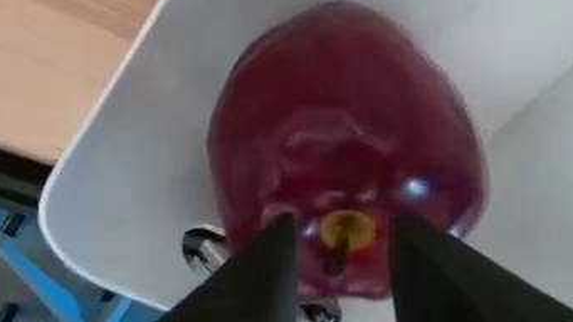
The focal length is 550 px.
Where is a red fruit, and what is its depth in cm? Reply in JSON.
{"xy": [346, 148], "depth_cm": 12.2}
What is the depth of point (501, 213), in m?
0.183
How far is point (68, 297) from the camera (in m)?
1.249
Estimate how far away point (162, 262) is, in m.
0.147
